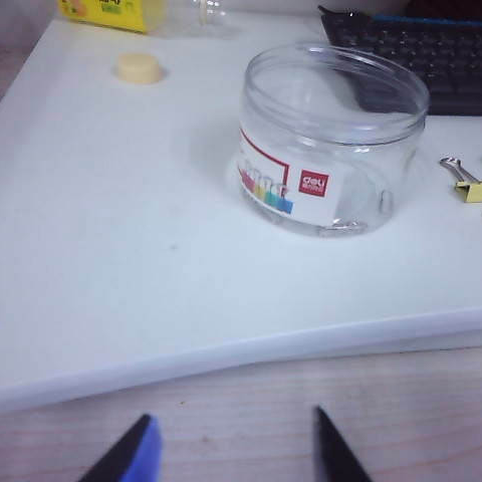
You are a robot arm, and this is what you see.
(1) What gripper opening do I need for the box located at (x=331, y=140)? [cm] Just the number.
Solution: 9.1
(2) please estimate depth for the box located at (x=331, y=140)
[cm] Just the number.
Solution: 21.2
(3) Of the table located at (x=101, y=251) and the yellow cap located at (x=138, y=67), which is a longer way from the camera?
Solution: yellow cap
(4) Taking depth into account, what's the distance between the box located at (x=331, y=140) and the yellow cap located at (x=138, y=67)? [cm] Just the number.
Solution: 21.5
